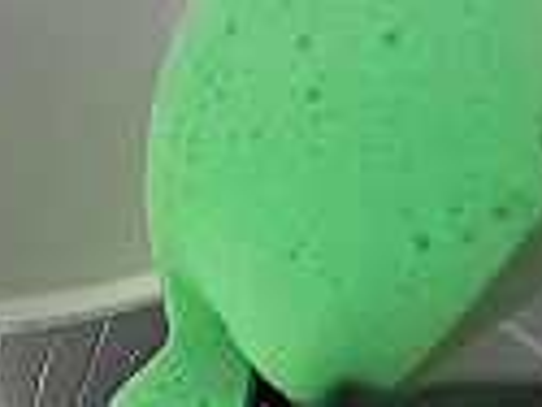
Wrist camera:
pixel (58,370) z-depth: 59.4cm
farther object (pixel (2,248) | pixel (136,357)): pixel (136,357)
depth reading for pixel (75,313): 19.7cm
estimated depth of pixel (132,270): 22.7cm
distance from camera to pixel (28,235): 19.7cm
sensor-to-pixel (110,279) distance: 22.0cm
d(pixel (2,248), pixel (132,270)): 7.2cm
